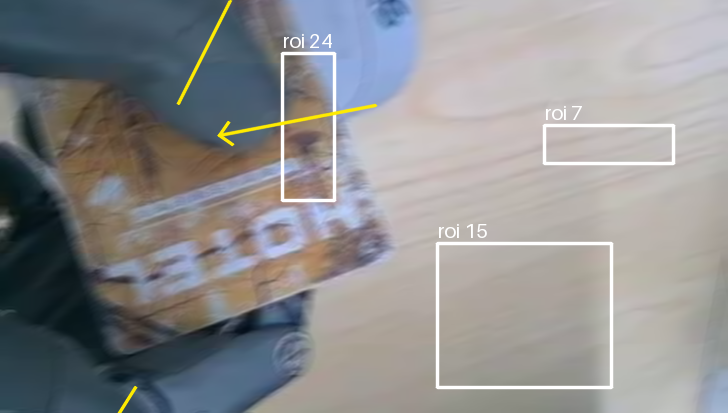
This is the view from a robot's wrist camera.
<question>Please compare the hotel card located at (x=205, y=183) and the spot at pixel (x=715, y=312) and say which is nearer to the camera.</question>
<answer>hotel card located at (x=205, y=183)</answer>
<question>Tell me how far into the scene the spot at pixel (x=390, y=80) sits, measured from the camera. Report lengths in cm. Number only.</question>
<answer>21.8</answer>
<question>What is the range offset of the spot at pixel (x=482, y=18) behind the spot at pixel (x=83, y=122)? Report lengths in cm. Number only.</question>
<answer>13.8</answer>
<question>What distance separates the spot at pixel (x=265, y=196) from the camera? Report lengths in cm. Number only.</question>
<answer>12.5</answer>
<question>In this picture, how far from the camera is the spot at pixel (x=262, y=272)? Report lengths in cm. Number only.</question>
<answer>12.4</answer>
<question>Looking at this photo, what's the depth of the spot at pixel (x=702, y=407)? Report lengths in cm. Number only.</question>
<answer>46.3</answer>
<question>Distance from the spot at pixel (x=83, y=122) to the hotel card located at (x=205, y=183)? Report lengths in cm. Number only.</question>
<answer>2.6</answer>
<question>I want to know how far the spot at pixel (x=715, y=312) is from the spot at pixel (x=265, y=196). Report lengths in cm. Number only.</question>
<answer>37.9</answer>
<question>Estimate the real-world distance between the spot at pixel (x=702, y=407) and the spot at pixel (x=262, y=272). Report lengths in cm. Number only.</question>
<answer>43.4</answer>
